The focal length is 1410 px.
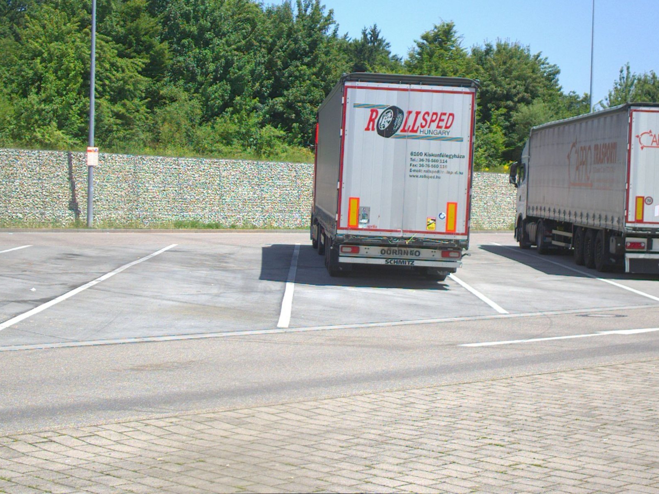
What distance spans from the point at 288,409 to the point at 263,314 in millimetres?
10964

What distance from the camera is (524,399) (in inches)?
422

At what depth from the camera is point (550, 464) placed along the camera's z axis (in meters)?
8.13

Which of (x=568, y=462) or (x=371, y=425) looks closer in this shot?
(x=568, y=462)

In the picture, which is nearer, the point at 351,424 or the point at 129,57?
the point at 351,424

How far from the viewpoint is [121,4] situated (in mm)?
54827

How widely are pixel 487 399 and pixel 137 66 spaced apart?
44323mm

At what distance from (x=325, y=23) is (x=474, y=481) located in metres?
54.8

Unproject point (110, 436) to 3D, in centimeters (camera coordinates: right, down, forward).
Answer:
(-133, 114, 854)

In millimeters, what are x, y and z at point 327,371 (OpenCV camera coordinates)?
(-18, 1181, 13526)

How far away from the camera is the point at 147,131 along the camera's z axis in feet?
177

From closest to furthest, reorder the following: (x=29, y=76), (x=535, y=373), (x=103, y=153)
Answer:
(x=535, y=373) → (x=103, y=153) → (x=29, y=76)

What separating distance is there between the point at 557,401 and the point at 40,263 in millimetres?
20043

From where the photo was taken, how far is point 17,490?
6.98m

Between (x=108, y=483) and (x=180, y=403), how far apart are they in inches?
144

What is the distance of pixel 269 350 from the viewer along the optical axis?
51.7ft

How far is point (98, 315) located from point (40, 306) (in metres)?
1.21

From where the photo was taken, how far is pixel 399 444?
8.60 meters

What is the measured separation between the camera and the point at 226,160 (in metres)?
53.1

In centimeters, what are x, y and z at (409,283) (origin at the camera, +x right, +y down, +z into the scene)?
(159, 72, 2812)

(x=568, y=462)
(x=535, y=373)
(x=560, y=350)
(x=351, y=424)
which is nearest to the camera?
(x=568, y=462)

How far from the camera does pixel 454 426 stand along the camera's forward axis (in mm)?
9361

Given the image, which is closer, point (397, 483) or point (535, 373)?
point (397, 483)
